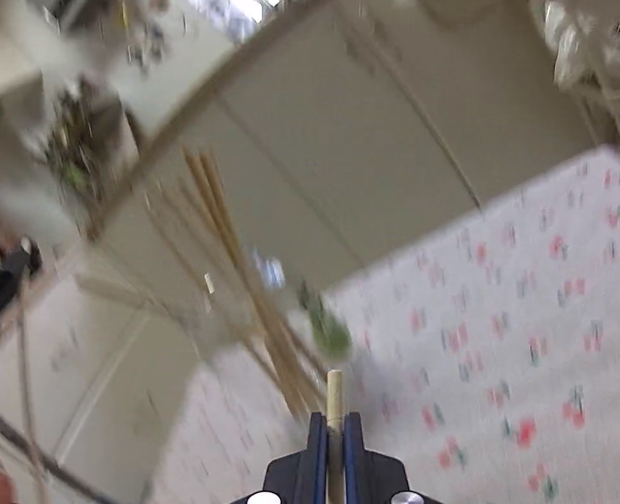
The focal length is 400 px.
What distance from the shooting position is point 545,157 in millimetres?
812

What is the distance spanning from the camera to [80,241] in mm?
1278

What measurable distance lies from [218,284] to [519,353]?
0.588 feet

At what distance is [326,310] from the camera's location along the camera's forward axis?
0.827 ft

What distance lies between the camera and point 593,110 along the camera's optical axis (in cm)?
64.9

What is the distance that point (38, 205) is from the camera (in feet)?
5.613

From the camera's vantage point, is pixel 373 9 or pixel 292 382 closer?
pixel 292 382

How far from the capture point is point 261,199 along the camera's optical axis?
1098 mm

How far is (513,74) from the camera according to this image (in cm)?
72.3

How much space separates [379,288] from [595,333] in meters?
0.200

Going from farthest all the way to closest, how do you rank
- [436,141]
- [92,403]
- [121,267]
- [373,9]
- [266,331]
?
[121,267] → [92,403] → [436,141] → [373,9] → [266,331]

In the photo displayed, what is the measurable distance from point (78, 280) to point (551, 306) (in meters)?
1.394

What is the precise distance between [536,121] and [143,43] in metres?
1.485

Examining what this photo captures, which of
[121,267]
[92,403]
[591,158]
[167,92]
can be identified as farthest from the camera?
[167,92]

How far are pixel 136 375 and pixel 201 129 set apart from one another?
830 mm

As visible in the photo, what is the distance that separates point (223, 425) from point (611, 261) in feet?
1.127

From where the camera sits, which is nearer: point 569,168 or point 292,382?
point 292,382

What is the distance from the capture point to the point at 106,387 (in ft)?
3.658

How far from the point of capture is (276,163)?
1.027 m

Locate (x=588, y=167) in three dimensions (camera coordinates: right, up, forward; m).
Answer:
(0.217, 0.079, 0.255)

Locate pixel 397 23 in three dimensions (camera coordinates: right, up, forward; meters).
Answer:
(0.174, 0.506, 0.743)

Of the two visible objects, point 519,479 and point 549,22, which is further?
point 549,22

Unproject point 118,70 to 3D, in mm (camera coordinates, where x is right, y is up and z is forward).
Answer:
(-853, 851, 1497)
